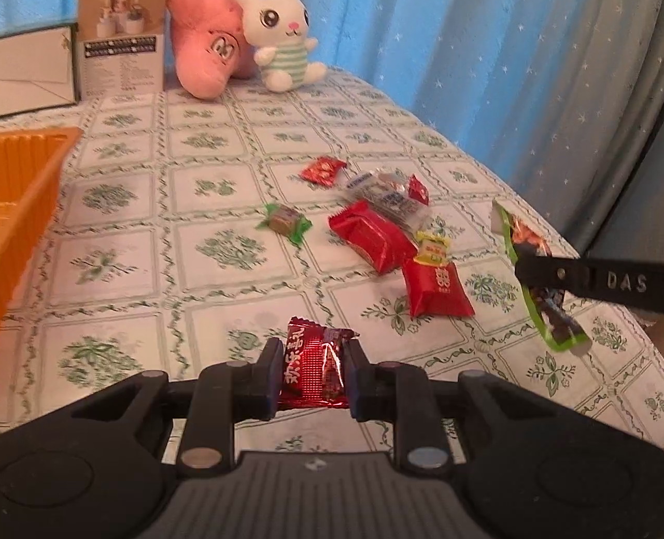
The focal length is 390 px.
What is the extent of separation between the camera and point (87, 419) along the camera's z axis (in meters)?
0.063

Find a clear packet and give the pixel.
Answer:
(387, 195)

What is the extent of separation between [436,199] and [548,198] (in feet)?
2.944

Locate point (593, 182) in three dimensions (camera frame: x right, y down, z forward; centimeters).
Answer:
(84.1, -26.6, 100.7)

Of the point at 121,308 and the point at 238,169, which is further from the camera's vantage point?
the point at 238,169

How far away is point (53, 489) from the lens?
4.3cm

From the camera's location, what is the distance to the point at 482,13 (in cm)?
69.1

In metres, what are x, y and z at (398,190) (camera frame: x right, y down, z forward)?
(0.069, -0.081, 0.387)

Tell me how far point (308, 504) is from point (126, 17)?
58.4 centimetres

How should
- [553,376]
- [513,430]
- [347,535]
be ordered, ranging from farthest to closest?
[553,376] → [513,430] → [347,535]

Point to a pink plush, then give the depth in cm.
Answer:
(209, 45), 47.5 cm

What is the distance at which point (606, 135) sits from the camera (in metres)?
0.881

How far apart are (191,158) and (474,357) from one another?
0.316 meters

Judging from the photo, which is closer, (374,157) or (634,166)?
(374,157)

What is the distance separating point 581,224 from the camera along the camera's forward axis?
112.0 cm

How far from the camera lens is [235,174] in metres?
0.361

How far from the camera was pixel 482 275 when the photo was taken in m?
0.324

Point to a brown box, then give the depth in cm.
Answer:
(123, 35), 41.0 cm

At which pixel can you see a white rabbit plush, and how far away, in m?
(281, 38), 0.491 m

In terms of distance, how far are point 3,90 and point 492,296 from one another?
658 mm

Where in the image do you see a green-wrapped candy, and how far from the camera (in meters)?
(286, 221), 0.304 meters

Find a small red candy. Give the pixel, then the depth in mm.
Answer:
[323, 170], 376 mm

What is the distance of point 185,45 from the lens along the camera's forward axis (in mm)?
468
